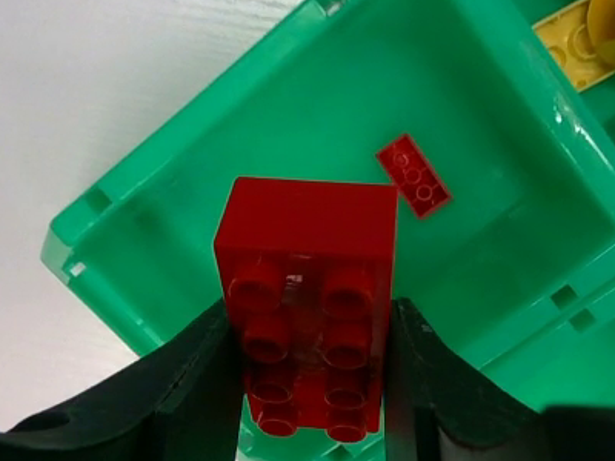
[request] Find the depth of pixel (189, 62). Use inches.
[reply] about 9.8 inches
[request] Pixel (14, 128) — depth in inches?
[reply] about 10.1 inches
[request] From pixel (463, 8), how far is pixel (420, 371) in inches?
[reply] about 4.2 inches
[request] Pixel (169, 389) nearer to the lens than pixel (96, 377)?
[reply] yes
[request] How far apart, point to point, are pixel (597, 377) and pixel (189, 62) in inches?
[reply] about 8.9 inches
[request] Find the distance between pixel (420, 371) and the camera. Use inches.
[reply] about 3.7 inches
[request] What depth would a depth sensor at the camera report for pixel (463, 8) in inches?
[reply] about 6.3 inches
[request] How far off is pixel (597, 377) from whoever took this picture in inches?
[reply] about 10.5 inches
